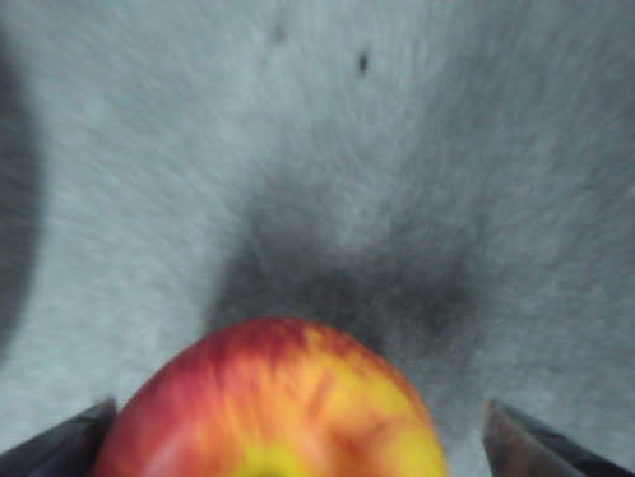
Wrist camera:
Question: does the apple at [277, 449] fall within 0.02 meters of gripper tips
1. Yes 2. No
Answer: 2. No

